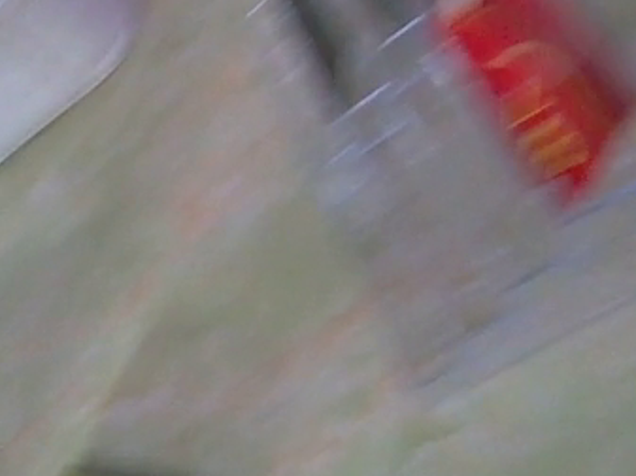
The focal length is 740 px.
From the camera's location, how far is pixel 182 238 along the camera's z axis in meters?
0.367

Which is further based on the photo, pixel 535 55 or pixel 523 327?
pixel 523 327

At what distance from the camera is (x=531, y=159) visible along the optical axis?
0.222 m

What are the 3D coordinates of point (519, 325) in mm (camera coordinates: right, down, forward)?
(76, 32, 282)

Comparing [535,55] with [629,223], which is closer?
[535,55]

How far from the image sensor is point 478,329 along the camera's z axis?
28.8cm

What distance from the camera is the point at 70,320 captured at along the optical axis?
383mm

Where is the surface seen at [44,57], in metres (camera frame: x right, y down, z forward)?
(-0.154, -0.101, 0.400)

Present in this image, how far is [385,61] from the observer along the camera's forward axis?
28.1 centimetres

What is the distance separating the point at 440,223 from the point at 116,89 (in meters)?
0.222

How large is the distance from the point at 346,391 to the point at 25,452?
17.6cm

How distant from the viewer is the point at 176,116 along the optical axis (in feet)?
1.300

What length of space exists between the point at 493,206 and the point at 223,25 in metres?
0.192

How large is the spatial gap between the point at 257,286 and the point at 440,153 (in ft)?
0.333

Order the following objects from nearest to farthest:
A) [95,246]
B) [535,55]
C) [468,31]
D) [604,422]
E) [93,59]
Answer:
1. [535,55]
2. [468,31]
3. [604,422]
4. [95,246]
5. [93,59]

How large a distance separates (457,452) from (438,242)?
82 mm

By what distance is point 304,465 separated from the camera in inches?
11.93

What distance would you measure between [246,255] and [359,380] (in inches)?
3.25

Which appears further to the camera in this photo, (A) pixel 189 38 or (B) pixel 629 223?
(A) pixel 189 38

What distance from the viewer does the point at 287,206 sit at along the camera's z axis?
0.345 metres

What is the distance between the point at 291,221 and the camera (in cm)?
34.2

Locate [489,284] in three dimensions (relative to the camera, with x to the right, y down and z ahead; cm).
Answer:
(6.7, 1.8, 29.2)

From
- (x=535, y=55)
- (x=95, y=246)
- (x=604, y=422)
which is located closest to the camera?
(x=535, y=55)
